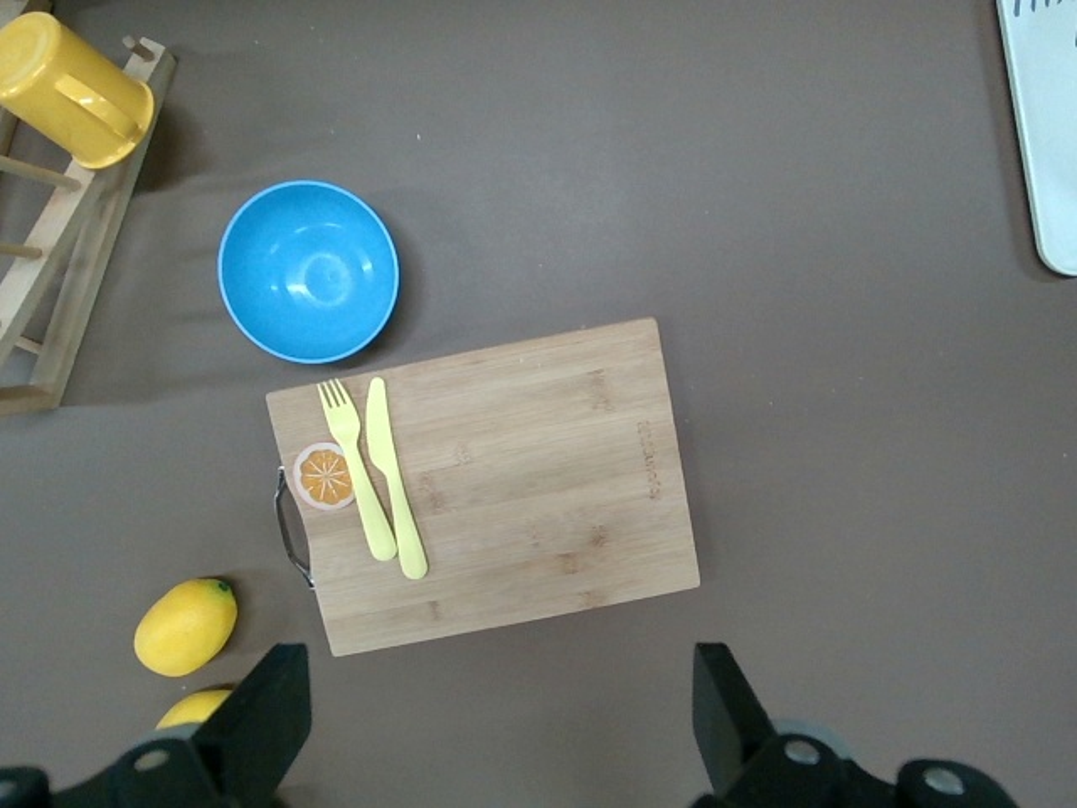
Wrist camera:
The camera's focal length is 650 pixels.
distance from camera to the cutting board at (535, 445) = 54.9 centimetres
the orange-slice sticker width (real) = 4.6 centimetres
the blue bowl physical width = 13.3 centimetres
